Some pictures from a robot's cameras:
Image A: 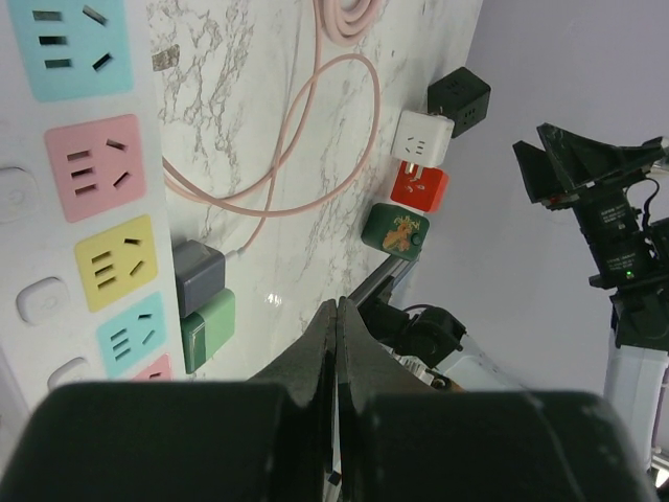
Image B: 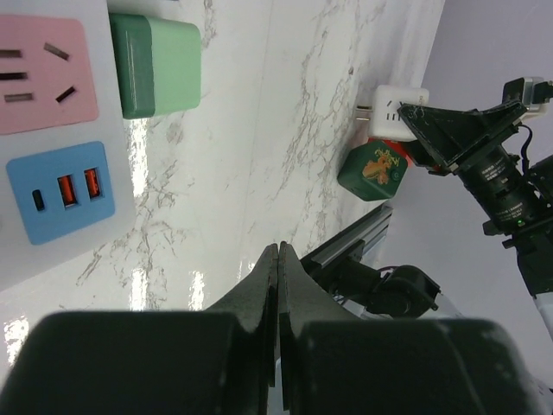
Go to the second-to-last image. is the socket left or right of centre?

left

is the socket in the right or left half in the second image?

left

